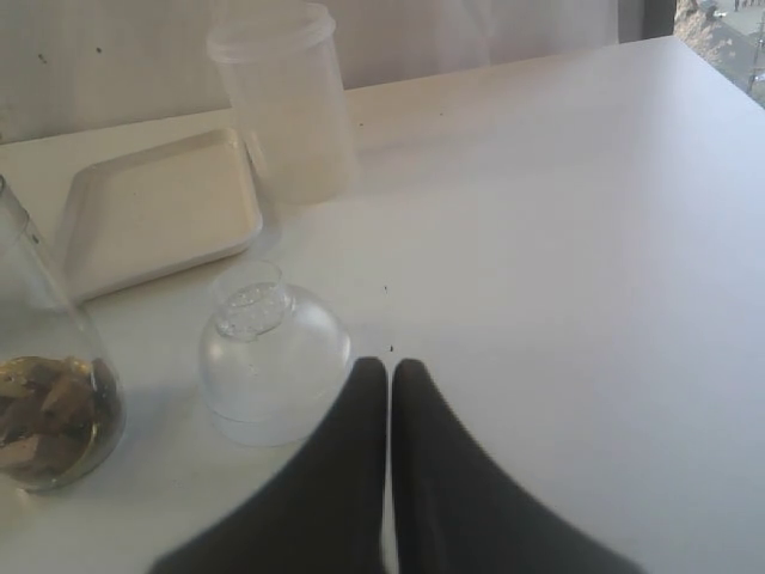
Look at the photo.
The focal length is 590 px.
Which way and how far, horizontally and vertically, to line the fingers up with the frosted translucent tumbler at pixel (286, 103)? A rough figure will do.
Left: 7 centimeters, up: 3 centimeters.
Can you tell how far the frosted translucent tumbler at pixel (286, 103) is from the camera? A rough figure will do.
45 centimeters.
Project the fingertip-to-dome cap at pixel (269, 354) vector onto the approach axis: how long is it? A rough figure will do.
16 centimeters.
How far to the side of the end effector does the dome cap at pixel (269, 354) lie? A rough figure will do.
Left: 6 centimeters.
